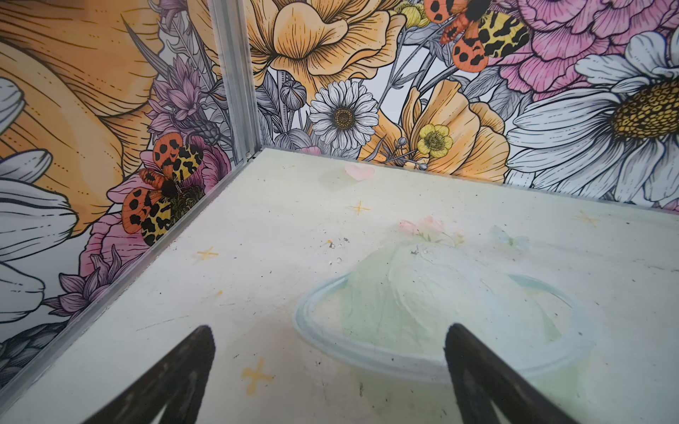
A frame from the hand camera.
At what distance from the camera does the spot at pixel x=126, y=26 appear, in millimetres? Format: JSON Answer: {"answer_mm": 253}
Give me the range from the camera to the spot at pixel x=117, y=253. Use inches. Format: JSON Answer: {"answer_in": 11}
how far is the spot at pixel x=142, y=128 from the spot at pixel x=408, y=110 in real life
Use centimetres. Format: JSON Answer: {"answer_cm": 39}
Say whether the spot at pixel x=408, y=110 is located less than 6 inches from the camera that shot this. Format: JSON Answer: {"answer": false}
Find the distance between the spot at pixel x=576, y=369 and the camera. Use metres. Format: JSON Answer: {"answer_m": 0.19}
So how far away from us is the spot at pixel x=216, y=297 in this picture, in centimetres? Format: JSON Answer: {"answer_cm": 23}
